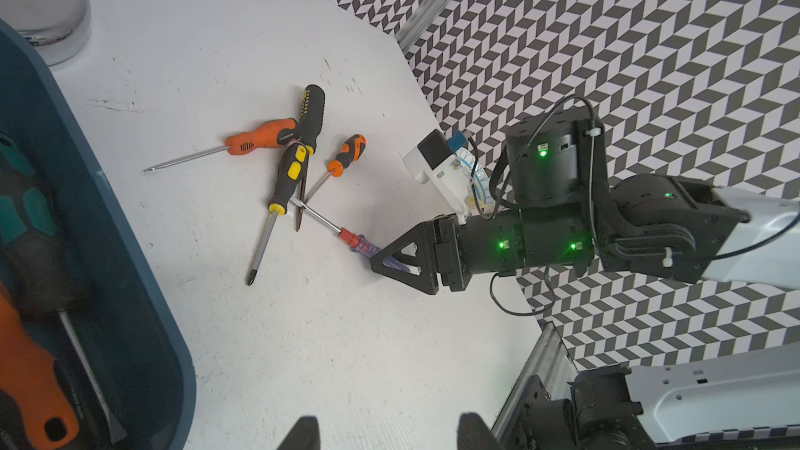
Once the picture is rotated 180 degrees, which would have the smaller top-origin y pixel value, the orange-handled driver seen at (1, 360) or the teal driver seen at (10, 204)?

the orange-handled driver

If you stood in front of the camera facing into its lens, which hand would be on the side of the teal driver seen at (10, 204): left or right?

right

